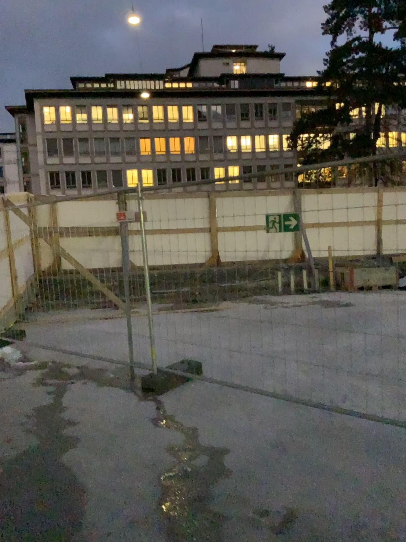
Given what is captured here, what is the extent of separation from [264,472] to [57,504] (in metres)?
1.24

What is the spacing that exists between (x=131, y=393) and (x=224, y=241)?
65.9 inches

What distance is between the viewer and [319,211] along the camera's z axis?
3238 millimetres

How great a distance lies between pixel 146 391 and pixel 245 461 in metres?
1.51

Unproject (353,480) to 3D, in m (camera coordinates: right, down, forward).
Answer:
(0.90, 1.28, 2.66)

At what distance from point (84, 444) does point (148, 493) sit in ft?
2.67

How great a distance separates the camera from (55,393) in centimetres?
425

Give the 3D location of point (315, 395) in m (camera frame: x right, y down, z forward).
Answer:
(0.96, 1.11, 3.81)

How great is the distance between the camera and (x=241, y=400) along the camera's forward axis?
392cm

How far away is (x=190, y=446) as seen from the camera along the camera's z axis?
10.3 ft

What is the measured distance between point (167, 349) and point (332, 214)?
222 cm

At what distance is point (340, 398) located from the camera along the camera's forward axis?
12.1 feet

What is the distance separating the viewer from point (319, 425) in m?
3.40

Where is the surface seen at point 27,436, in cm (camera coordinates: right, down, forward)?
(-133, 130, 341)

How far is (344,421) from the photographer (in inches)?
135

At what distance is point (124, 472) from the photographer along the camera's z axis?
112 inches

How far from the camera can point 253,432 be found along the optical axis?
3.33 metres
